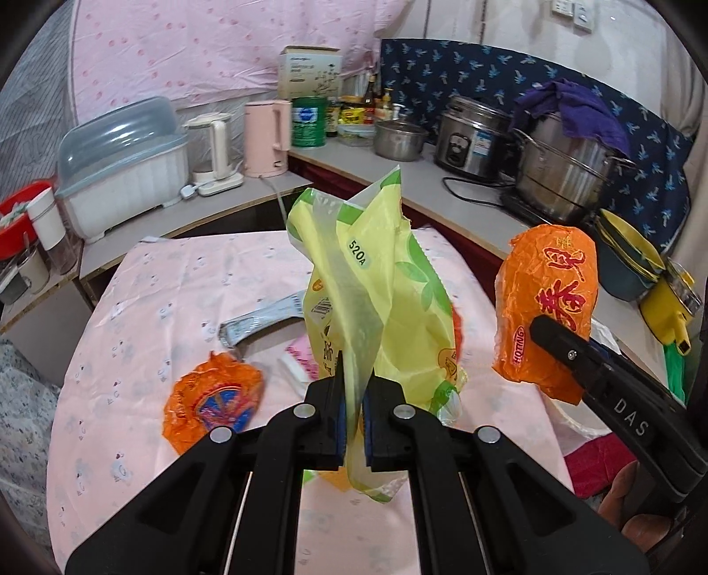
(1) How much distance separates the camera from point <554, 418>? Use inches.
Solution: 10 in
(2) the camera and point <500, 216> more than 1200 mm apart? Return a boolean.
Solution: False
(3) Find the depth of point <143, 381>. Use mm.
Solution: 248 mm
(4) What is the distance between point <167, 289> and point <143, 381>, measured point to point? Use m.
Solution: 0.17 m
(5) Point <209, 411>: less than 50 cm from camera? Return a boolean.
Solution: True
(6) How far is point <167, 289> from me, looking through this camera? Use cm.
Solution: 37 cm
